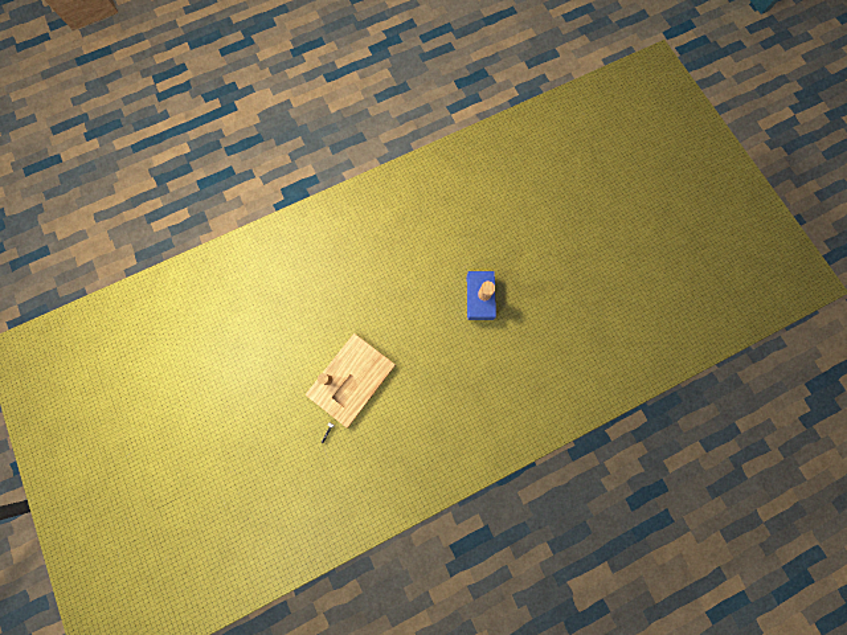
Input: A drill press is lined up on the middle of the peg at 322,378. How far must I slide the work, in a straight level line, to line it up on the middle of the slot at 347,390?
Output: approximately 5 cm
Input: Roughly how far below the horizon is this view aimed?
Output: approximately 78 deg
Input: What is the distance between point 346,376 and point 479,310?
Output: approximately 31 cm
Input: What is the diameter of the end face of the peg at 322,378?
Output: approximately 2 cm
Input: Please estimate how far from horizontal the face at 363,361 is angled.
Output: approximately 0 deg
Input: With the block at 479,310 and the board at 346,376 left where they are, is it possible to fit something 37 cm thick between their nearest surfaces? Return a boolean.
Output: false
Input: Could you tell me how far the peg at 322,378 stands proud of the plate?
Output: approximately 4 cm
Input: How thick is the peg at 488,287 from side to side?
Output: approximately 3 cm
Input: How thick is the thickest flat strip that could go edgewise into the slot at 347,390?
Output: approximately 3 cm
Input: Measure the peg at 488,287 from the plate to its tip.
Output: approximately 5 cm
